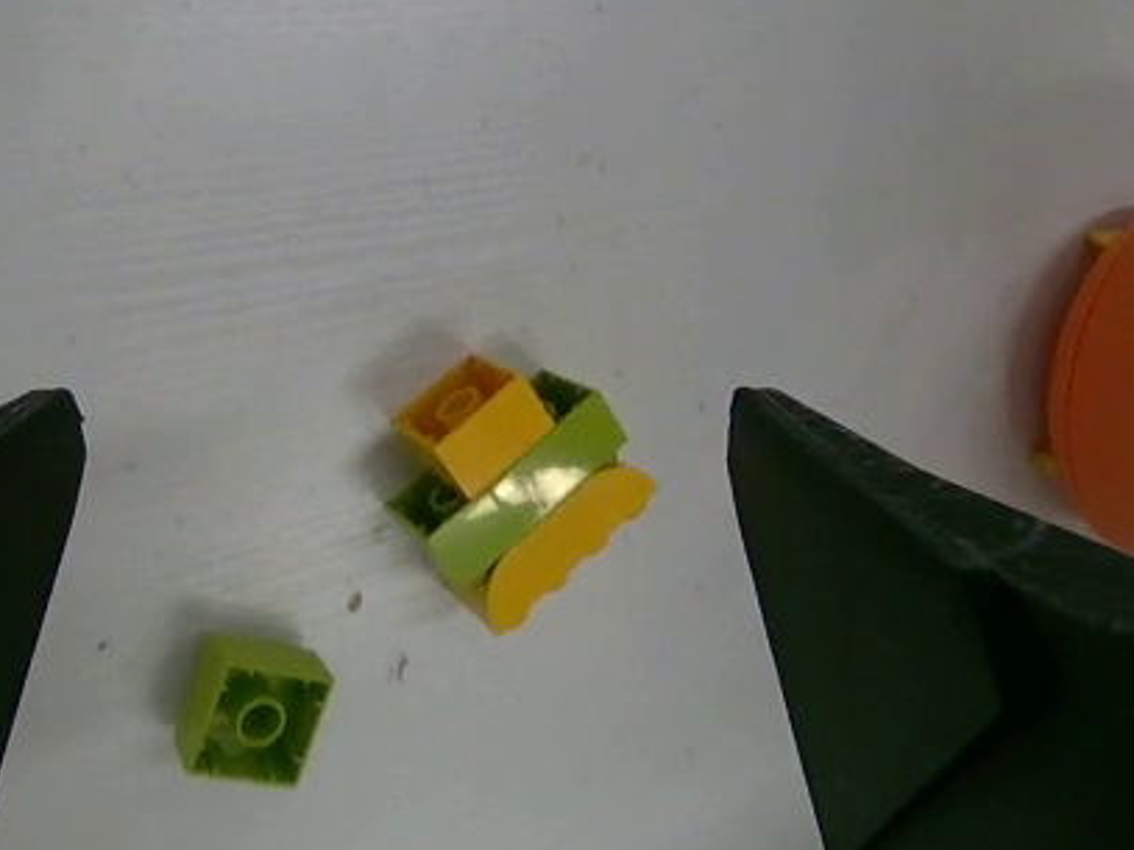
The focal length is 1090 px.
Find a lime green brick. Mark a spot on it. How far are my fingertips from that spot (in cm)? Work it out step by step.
Where the fingertips would meet: at (396, 413), depth ≈ 14.9 cm
Lime green brick: at (254, 703), depth ≈ 28.4 cm
Ahead = object depth - fingertip depth = 28.4 - 14.9 = 13.5 cm
Right of the fingertips ≈ -4.3 cm
Down from the fingertips ≈ 9.1 cm
Straight-line distance = √(ahead² + right² + down²) = √(13.5² + (-4.3)² + 9.1²) = 16.8 cm
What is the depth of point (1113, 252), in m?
0.401
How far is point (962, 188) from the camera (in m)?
0.394
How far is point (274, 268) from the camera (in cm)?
29.3
